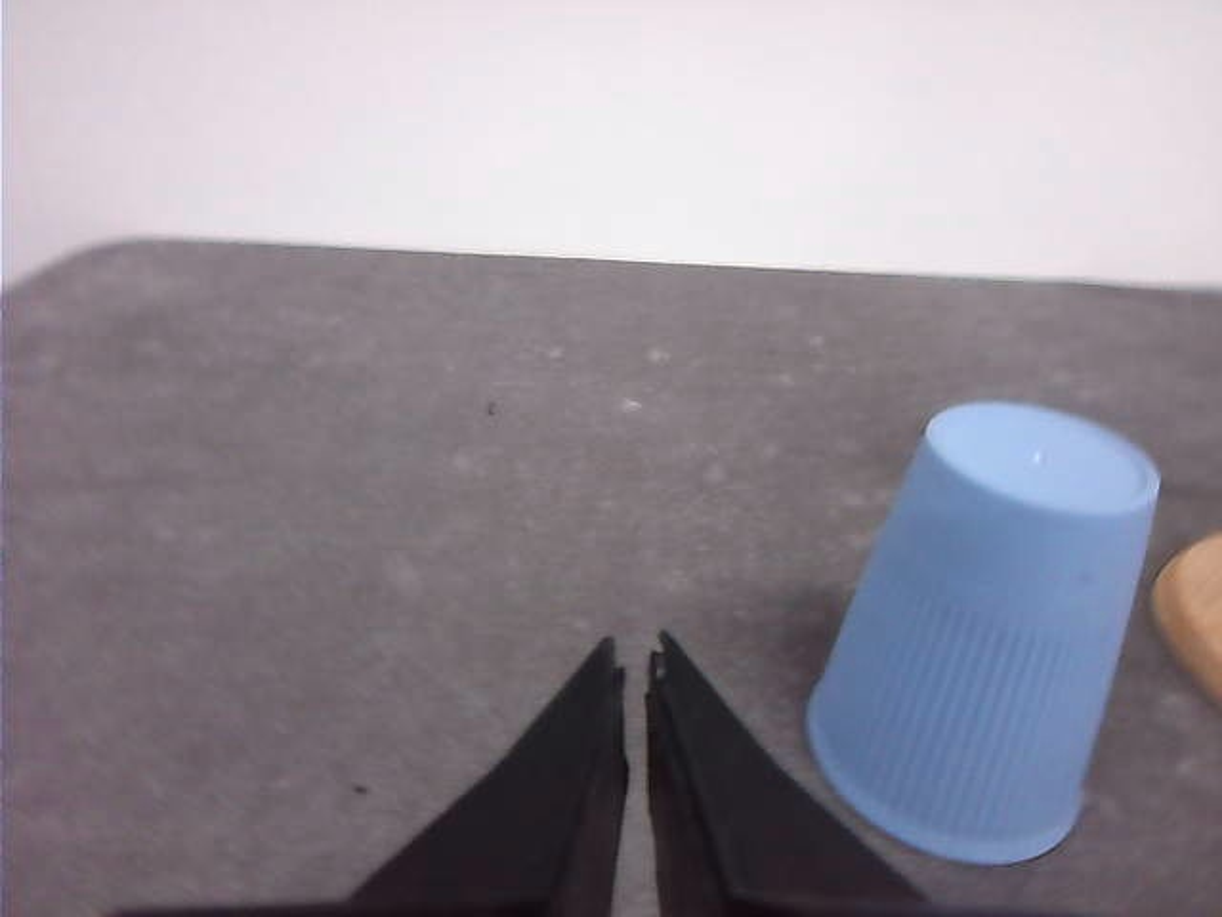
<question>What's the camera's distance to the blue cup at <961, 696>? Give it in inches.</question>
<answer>Around 9.0 in.</answer>
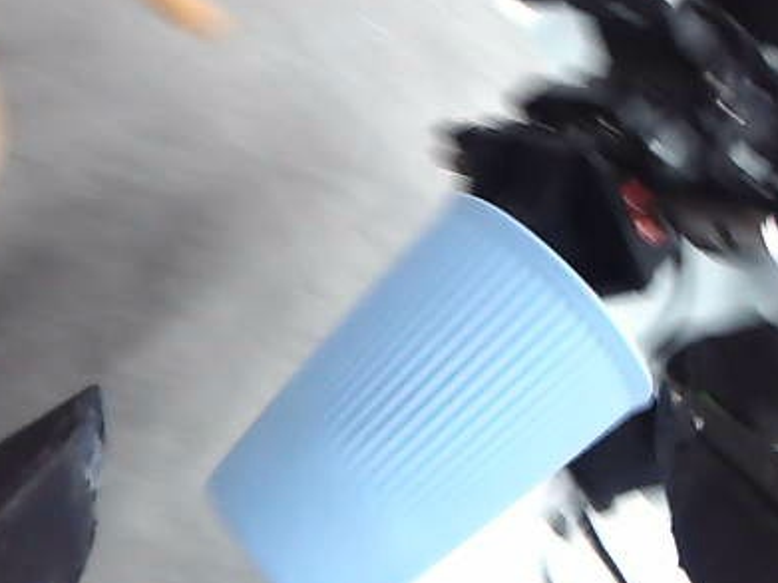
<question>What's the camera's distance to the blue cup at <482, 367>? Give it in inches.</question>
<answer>Around 7.9 in.</answer>
